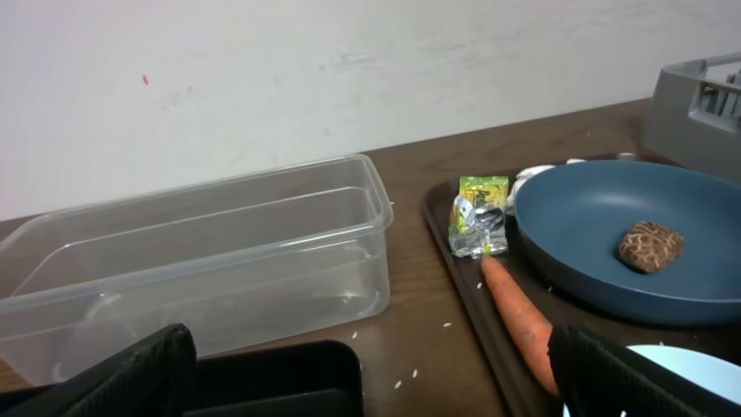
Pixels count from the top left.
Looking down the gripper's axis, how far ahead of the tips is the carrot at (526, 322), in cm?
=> Close to 13.1 centimetres.
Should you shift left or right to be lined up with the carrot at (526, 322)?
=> It's right for the carrot at (526, 322).
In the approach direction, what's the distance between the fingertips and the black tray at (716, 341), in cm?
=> 12.1 centimetres in the pointing direction.
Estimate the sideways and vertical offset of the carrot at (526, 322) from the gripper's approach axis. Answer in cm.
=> Go 10.8 centimetres right and 11.5 centimetres down.
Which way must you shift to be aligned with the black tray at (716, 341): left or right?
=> Right, no doubt.
